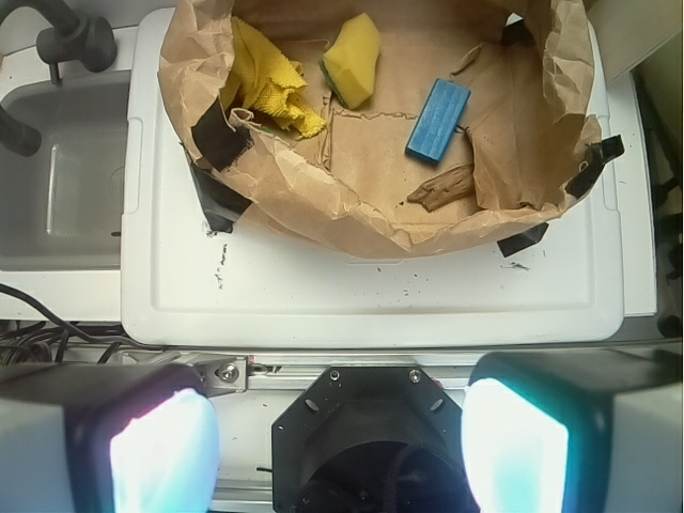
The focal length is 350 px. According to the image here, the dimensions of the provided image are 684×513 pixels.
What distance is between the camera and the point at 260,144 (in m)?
0.161

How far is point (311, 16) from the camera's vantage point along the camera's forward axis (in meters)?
0.278

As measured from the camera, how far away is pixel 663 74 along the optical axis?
0.858 ft

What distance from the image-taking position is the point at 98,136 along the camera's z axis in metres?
0.348

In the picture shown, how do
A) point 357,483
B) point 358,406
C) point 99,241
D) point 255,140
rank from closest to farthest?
point 255,140, point 357,483, point 358,406, point 99,241

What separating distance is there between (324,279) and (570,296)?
195mm

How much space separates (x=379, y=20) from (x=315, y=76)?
71mm

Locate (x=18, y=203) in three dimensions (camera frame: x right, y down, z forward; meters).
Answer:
(-0.306, -0.058, 0.327)

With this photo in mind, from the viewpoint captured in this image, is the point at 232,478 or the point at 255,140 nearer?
the point at 255,140

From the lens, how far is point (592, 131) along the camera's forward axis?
16.9cm

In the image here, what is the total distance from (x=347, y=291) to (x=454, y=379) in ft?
0.345

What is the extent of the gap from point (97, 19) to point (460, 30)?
31.0 cm

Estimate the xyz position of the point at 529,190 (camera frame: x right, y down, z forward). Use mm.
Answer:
(155, -54, 260)

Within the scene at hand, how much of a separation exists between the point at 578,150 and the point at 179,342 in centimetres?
29.3

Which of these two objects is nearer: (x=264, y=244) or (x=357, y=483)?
(x=357, y=483)

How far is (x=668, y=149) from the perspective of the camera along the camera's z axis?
0.275 m

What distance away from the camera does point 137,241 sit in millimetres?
281

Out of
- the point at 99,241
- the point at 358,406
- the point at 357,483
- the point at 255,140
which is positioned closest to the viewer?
the point at 255,140

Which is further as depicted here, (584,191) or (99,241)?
(99,241)

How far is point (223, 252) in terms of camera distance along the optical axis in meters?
0.280

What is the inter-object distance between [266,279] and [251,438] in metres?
0.126

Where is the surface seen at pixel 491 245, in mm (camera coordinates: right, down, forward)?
(130, -13, 274)

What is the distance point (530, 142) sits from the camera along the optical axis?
271mm
